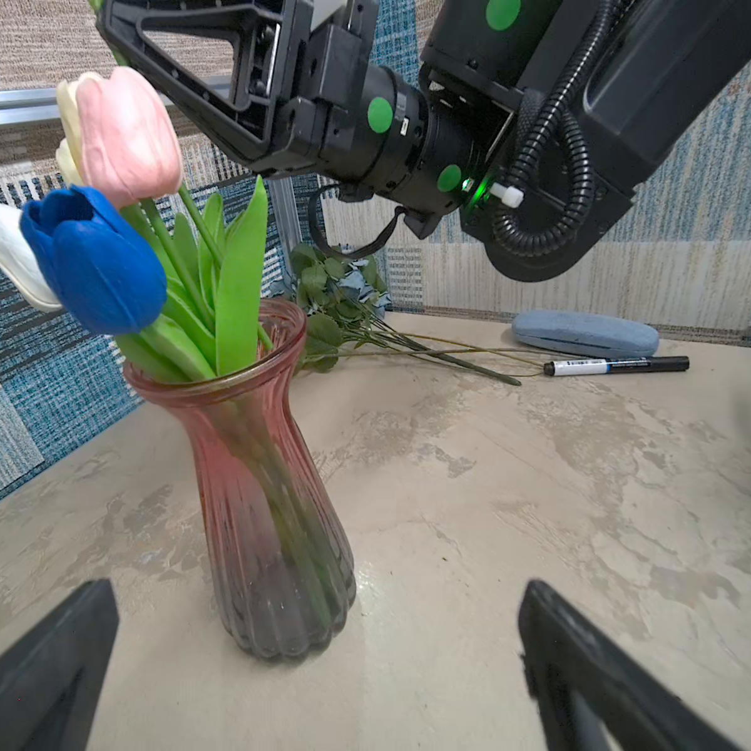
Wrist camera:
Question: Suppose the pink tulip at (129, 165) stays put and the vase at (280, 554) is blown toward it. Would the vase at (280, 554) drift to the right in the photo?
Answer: no

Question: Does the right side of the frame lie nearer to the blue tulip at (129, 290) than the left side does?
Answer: no

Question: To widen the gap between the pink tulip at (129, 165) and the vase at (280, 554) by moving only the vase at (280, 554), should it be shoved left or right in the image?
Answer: right

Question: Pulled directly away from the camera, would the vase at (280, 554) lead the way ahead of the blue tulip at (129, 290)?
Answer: yes

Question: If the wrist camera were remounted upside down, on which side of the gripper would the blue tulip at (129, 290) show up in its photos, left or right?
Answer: right

